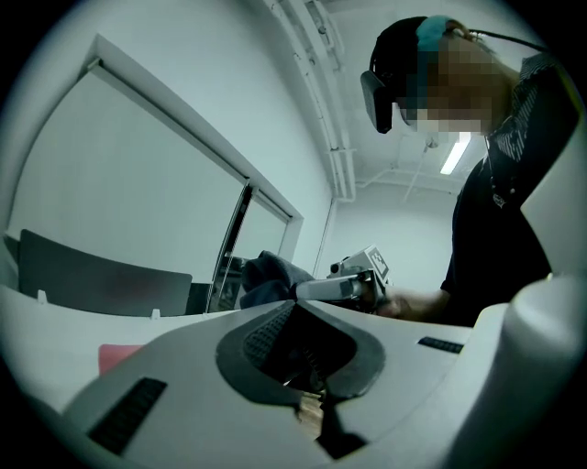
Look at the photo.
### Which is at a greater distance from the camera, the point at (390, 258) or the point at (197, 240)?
point at (390, 258)

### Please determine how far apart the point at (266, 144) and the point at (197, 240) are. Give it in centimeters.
85.9

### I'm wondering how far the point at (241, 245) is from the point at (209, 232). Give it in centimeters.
36.2

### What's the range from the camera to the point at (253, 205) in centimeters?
121.8

